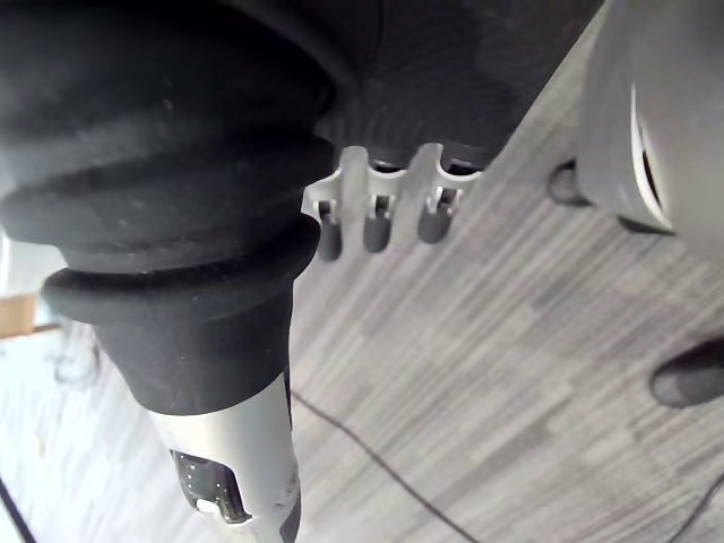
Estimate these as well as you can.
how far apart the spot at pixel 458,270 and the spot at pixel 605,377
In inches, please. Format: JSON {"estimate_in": 11.1}
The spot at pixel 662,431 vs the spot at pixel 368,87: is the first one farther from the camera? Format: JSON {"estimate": true}
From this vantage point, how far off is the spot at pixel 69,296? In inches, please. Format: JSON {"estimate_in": 2.1}
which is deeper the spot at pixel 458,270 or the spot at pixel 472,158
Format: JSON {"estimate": "spot at pixel 458,270"}
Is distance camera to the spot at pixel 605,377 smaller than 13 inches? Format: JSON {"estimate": false}
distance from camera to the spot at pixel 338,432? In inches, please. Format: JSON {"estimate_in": 31.7}
